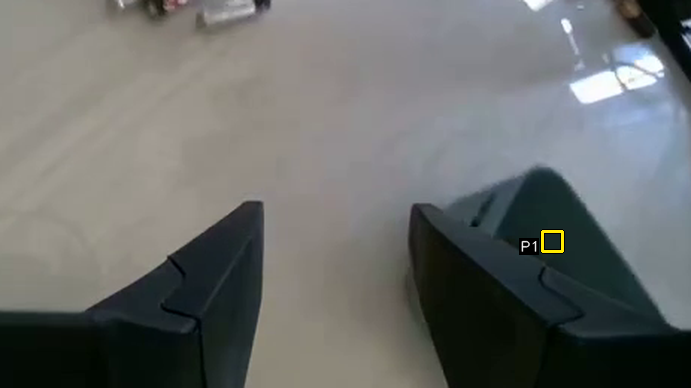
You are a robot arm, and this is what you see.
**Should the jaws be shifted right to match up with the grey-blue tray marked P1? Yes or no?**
yes

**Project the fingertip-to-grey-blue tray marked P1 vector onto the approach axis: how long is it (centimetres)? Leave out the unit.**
15.5

